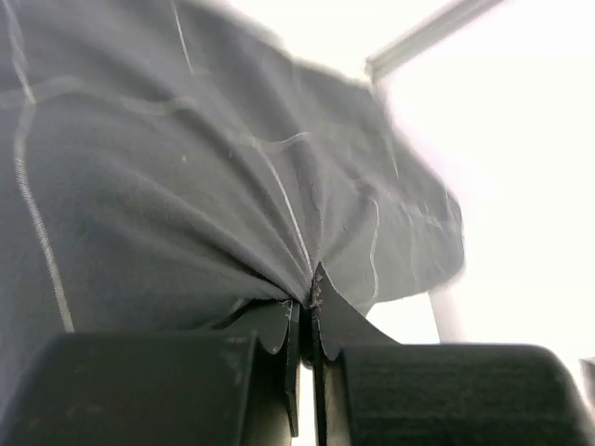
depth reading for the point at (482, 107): 64.1cm
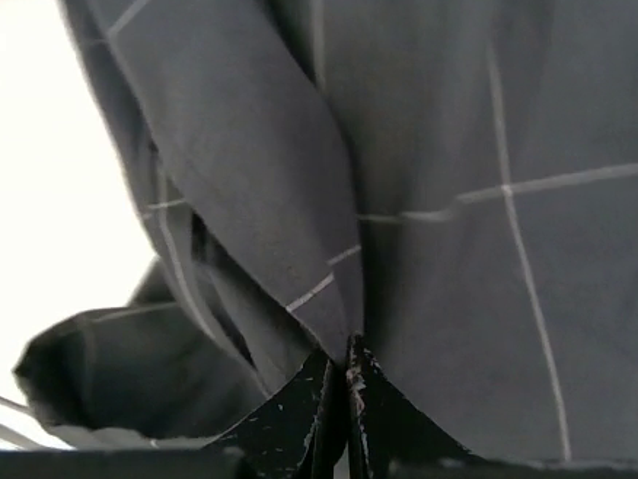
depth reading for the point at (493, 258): 21.1cm
